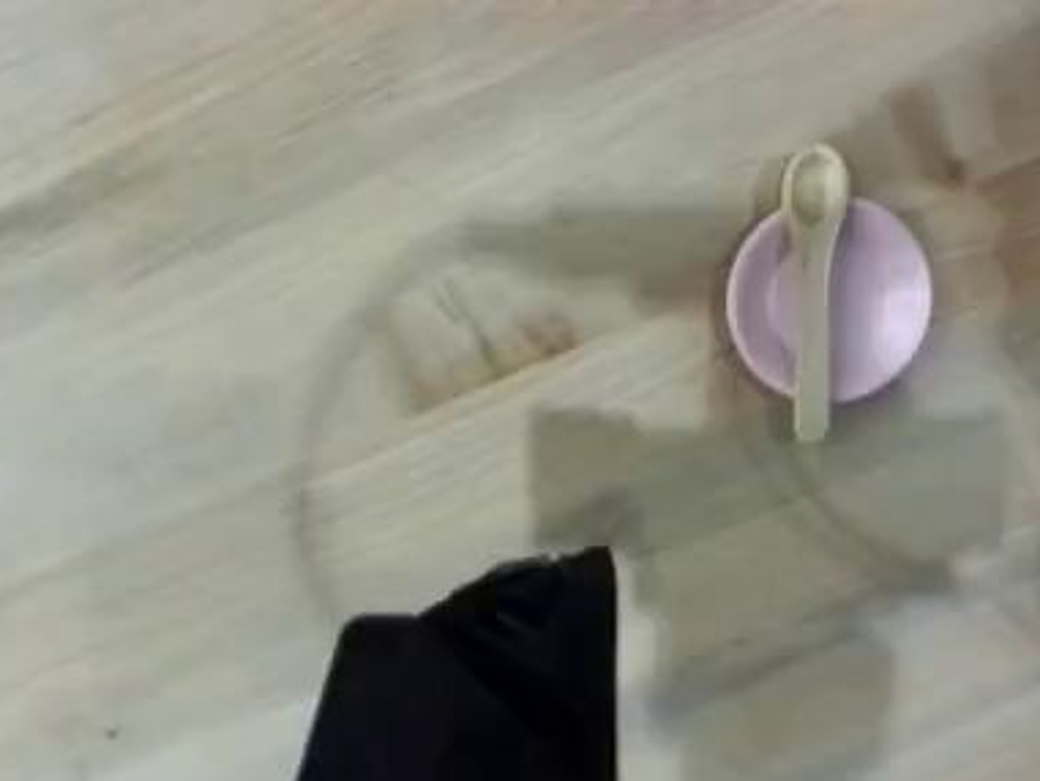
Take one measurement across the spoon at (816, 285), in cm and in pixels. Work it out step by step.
Actual span ≈ 11.0 cm
Opposite edges: (816, 148), (816, 441)
Apparent span = 441 − 148 = 293 px
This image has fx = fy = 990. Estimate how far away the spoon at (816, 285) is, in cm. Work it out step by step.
Depth = focal length × actual span / apparent span = 990 × 11.0 / 293 = 37.2 cm
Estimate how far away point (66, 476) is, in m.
0.407
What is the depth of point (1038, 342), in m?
0.402
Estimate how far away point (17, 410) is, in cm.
40.3
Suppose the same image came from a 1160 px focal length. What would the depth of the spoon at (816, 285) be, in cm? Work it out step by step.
Depth = focal length × actual span / apparent span = 1160 × 11.0 / 293 = 43.5 cm
